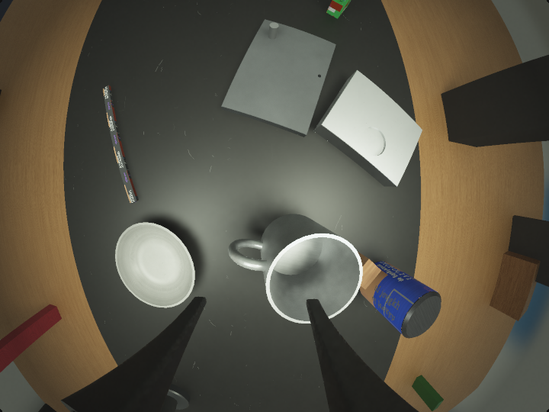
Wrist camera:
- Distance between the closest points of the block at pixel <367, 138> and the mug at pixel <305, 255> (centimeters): 10.0
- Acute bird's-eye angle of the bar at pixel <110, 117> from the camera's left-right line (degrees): 69
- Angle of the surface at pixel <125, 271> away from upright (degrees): 37
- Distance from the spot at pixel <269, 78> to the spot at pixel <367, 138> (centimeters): 14.7
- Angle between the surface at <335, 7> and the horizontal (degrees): 90
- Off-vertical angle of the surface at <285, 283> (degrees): 0
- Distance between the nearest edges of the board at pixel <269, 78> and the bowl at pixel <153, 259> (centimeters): 16.4
